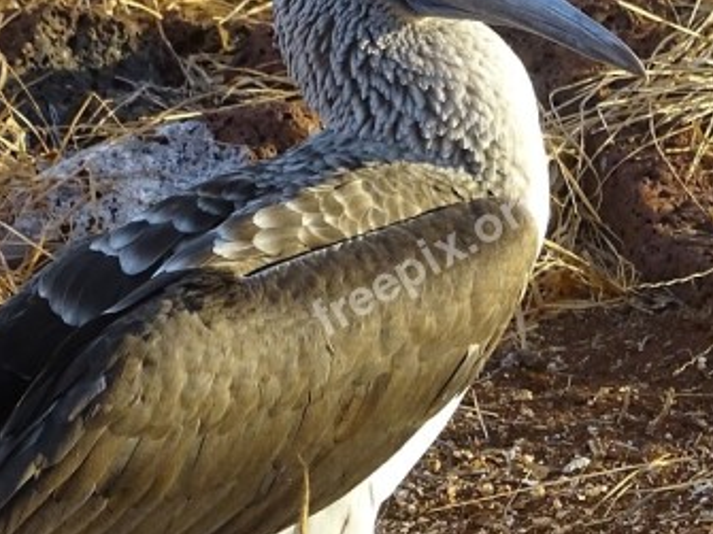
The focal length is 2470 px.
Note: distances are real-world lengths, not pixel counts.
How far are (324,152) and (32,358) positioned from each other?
2.62 feet

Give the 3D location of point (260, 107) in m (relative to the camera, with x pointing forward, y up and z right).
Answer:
(6.72, 0.43, -0.26)

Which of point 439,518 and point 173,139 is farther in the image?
point 173,139

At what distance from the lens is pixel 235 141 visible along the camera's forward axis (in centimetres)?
673

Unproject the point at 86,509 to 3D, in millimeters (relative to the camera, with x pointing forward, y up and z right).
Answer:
(4468, -437, -485)

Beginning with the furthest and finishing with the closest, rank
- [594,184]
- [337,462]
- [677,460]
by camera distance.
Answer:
[594,184] > [677,460] > [337,462]

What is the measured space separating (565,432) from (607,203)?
0.93m

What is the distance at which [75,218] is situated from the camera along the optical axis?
6602 millimetres

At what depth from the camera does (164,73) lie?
7.26 metres

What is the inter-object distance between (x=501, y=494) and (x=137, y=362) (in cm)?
142

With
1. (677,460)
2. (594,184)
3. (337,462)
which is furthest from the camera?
(594,184)

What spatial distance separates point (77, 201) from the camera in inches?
262

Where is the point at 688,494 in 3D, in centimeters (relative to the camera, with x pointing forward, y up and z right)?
(549, -51, 74)

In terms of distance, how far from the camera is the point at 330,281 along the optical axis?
4627mm

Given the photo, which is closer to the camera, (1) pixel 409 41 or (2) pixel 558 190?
(1) pixel 409 41

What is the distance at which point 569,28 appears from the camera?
5221 millimetres

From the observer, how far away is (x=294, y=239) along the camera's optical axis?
15.4ft

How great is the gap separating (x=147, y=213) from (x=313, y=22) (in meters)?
0.80

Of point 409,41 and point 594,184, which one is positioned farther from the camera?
point 594,184

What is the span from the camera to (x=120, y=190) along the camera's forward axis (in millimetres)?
6656

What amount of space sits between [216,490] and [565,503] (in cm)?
121

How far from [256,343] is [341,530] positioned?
0.38 m

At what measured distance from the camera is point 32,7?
718 cm
